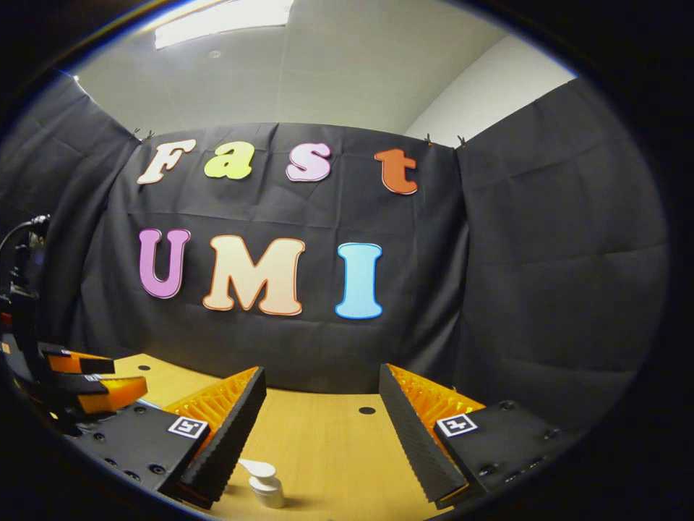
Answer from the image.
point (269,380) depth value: 28 inches
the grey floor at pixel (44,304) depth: not in this picture
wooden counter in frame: true
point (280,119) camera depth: 90 inches
